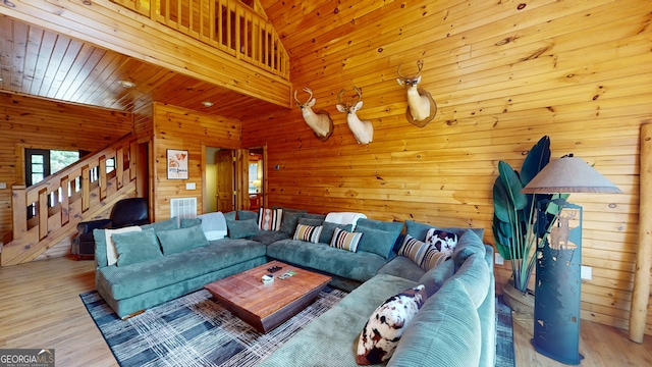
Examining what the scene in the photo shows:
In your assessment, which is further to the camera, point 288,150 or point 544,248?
point 288,150

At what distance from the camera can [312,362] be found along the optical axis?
1354mm

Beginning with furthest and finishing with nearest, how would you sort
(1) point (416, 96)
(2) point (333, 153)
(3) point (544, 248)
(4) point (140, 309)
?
(2) point (333, 153) > (1) point (416, 96) > (4) point (140, 309) > (3) point (544, 248)

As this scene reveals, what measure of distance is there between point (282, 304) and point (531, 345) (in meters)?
2.28

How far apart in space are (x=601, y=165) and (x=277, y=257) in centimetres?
403

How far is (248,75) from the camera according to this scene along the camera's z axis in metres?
3.97

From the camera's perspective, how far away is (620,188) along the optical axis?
7.86 ft

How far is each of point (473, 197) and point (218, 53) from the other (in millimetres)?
4142

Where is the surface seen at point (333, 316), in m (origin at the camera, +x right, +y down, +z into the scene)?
(0.06, 1.01, 1.81)

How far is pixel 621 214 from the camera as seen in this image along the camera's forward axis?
2.40 m

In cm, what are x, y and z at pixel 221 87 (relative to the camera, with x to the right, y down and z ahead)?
(-161, -148, 366)

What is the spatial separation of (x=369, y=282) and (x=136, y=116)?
619 centimetres

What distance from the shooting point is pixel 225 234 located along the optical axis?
418 centimetres

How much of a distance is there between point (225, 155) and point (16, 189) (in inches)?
143

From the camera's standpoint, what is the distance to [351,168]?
4.21m

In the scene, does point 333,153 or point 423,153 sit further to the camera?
point 333,153

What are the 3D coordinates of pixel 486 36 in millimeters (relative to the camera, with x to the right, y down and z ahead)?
(2002, -1836, 2965)

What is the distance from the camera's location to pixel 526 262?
2631 millimetres

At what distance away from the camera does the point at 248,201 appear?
586 cm

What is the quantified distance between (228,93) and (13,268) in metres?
4.55

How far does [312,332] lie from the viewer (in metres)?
1.62

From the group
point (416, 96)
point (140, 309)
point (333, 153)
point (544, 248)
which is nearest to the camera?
point (544, 248)

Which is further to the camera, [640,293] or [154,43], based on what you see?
[154,43]
